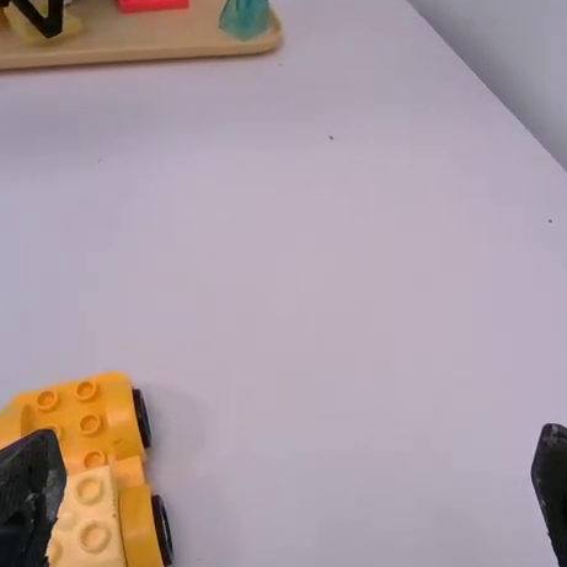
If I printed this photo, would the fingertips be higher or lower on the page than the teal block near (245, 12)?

Lower

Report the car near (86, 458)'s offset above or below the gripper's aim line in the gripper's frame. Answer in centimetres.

7.8 cm down

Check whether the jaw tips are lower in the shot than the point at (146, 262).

Yes

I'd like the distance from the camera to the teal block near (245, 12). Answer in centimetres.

About 42.8 cm

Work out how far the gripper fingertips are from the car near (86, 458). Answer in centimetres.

About 13.7 cm

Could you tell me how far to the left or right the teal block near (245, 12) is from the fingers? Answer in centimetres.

4.9 cm left

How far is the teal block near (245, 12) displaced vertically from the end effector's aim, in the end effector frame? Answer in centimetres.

9.8 cm up

